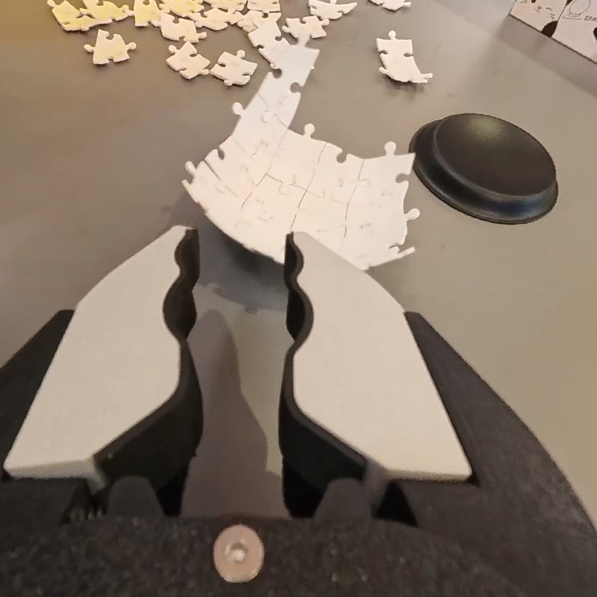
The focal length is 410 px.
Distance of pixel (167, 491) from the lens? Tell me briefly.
15.1 cm from the camera.
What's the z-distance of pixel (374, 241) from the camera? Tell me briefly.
19.8 cm from the camera.
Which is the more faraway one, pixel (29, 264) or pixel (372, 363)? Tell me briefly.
Farther: pixel (29, 264)
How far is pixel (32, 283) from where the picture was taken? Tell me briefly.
Around 17.5 cm.
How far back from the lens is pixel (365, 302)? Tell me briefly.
Somewhere near 9.9 cm.
